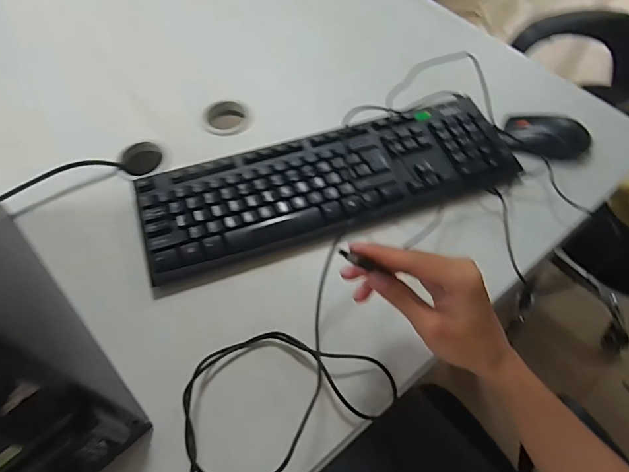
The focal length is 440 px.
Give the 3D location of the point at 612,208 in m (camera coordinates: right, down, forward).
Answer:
(0.565, -0.053, 0.826)

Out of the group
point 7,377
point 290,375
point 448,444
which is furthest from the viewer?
point 448,444

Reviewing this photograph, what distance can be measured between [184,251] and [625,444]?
4.353 ft

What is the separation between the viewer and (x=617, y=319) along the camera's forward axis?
1.171 metres

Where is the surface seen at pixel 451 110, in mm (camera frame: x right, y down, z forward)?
(179, -164, 565)

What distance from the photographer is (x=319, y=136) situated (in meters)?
0.532

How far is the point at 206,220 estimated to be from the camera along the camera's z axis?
0.467m

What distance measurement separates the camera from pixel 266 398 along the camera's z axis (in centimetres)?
41.5

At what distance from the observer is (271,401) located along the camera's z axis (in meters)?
0.415

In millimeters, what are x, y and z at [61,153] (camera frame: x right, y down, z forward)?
(-435, -142, 749)

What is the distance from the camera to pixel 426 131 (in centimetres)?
54.3

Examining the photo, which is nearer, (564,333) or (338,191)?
(338,191)

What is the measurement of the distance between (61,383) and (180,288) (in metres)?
0.206

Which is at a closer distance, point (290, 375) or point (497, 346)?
point (497, 346)

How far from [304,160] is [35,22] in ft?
2.045

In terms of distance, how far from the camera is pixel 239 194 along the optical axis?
1.569 ft

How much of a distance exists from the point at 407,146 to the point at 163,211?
292mm

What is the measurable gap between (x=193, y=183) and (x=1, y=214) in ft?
0.670

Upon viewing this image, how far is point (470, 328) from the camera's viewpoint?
328mm

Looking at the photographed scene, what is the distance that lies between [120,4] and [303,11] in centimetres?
34.7

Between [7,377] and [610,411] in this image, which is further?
[610,411]

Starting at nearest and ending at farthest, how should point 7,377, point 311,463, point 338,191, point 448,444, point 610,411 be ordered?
point 7,377 → point 311,463 → point 338,191 → point 448,444 → point 610,411

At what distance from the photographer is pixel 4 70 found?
71.9 cm
